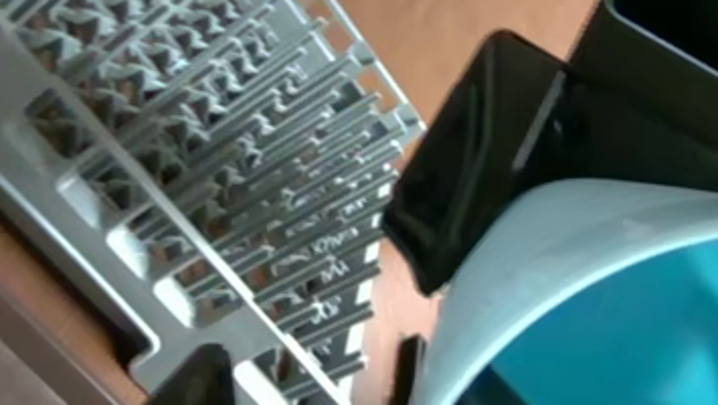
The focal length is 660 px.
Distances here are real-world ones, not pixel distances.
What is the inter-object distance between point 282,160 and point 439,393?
1.655 feet

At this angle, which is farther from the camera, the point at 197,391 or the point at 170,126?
the point at 170,126

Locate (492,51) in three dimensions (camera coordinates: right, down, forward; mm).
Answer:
(40, -45, 194)

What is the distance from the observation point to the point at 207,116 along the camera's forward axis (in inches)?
22.59

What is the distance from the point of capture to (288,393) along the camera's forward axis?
1.373 feet

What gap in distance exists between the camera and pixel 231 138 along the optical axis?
513mm

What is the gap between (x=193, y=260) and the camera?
368mm

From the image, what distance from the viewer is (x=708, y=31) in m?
0.163

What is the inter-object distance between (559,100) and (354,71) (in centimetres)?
62.5

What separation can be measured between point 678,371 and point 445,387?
7.7 centimetres

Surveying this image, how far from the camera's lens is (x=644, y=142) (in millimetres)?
174

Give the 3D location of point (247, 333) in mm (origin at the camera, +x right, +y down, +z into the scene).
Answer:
(-65, 74, 384)

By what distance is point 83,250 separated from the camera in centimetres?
36.3

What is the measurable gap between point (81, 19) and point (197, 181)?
0.502 feet

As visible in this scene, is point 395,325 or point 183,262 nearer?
point 183,262

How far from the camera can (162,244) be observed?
0.369 meters

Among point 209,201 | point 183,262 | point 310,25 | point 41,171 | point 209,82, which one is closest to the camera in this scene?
point 41,171

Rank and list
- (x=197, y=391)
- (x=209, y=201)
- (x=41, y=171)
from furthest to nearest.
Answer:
1. (x=209, y=201)
2. (x=41, y=171)
3. (x=197, y=391)

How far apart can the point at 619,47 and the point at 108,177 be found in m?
0.270

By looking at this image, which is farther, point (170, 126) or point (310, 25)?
point (310, 25)

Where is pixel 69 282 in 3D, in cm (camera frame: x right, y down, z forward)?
(-17.6, 4.8, 39.7)

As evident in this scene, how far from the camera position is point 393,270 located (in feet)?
2.639

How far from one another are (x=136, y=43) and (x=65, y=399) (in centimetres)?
29.1
